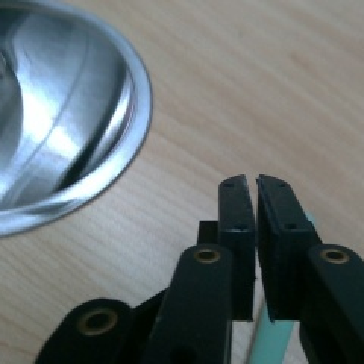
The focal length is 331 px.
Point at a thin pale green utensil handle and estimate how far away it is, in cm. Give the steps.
Position in the image: (273, 342)
Edges: (255, 333), (287, 342)
Size in the image = sqrt((287 - 255)^2 + (342 - 333)^2) = 33 px
Real size: about 1.3 cm
Depth = focal length * real size / size in the image = 331 * 1.3 / 33 = 13.0 cm
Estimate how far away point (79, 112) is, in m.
0.17
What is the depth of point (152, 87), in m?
0.18
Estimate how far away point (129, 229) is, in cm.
14.8
